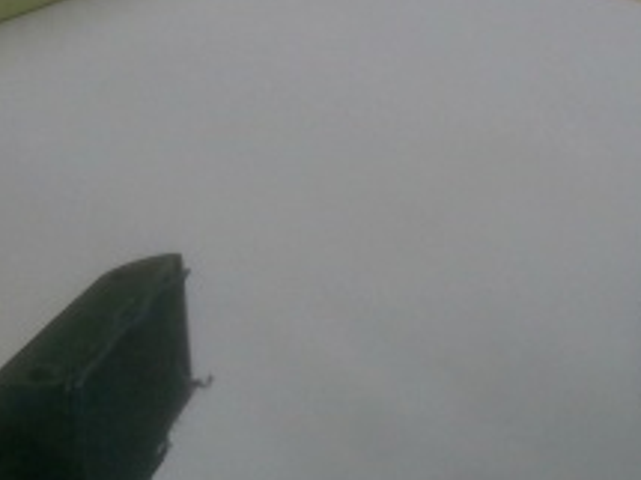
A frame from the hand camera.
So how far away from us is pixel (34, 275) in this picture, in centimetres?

22.6 centimetres

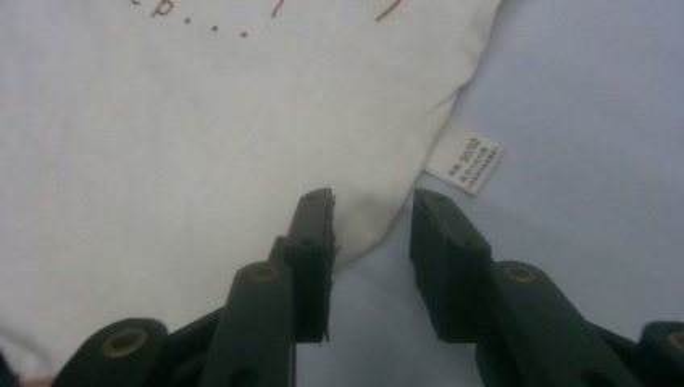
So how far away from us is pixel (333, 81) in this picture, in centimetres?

15.0 centimetres

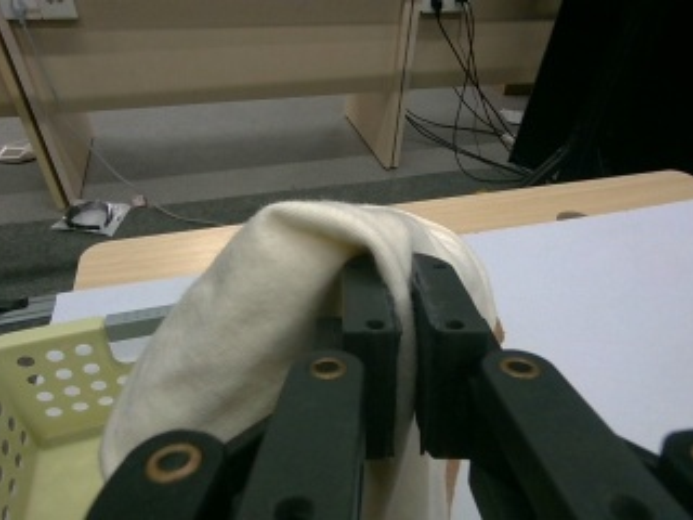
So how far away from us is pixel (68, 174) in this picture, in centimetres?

167.1 centimetres

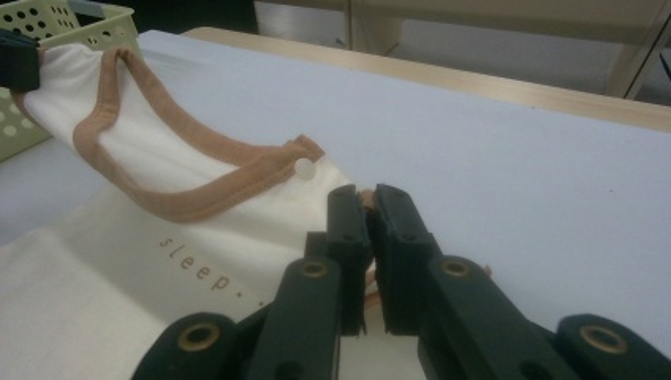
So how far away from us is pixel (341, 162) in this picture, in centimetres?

28.1 centimetres

